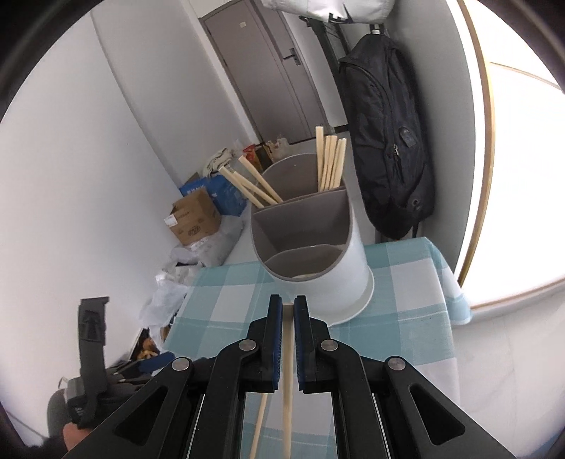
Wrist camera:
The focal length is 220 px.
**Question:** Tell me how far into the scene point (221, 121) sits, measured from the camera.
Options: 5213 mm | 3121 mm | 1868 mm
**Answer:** 1868 mm

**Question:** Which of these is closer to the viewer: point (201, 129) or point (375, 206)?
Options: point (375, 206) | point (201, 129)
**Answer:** point (375, 206)

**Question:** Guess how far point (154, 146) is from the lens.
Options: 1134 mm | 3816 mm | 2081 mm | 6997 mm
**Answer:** 1134 mm

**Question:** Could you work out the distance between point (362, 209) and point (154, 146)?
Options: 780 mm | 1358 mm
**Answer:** 1358 mm

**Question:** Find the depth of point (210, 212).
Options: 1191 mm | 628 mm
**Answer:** 1191 mm

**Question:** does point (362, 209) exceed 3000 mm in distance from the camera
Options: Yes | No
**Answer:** No

